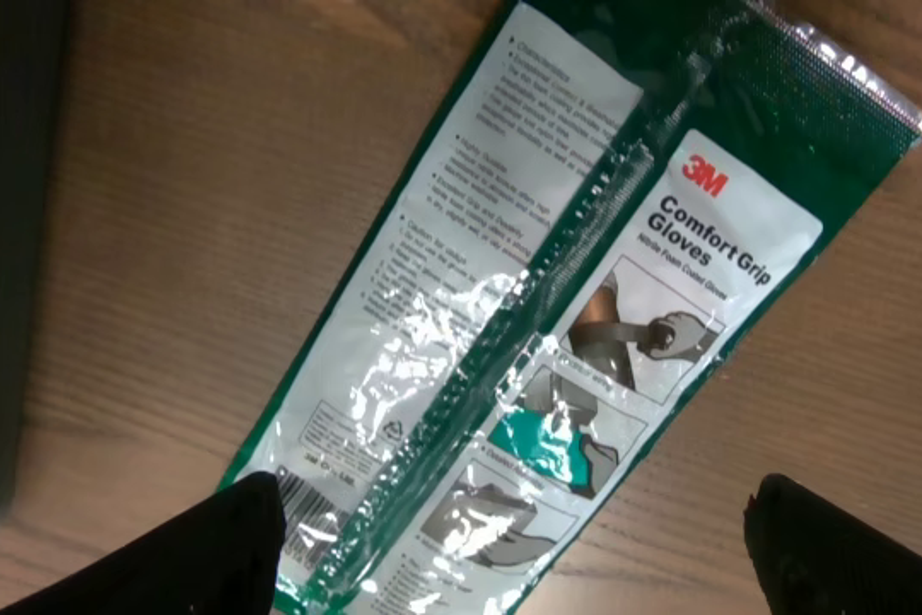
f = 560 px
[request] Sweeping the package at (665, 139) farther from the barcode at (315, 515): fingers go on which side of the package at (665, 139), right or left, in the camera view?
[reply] Left.
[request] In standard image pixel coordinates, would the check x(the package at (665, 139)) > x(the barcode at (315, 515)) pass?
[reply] Yes.
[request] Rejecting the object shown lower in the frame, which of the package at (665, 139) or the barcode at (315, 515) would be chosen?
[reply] The package.
